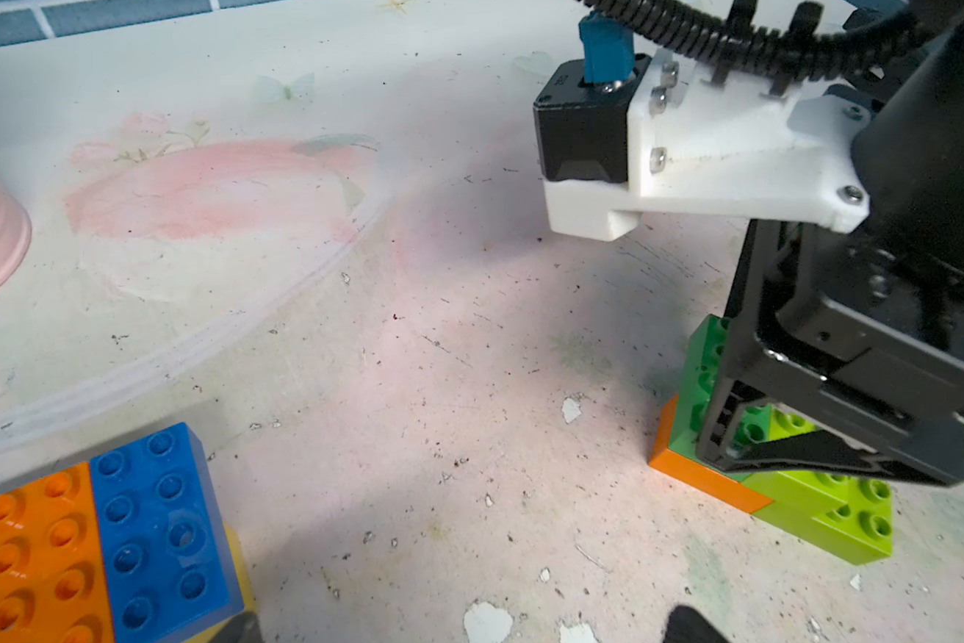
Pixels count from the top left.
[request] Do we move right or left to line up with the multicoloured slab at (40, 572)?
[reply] Left for the multicoloured slab at (40, 572).
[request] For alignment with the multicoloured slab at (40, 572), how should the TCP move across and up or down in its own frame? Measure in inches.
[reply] Shift 5.2 in to the left and 1.7 in down.
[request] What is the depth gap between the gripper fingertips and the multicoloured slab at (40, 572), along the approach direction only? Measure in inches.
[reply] 1.7 in in the pointing direction.
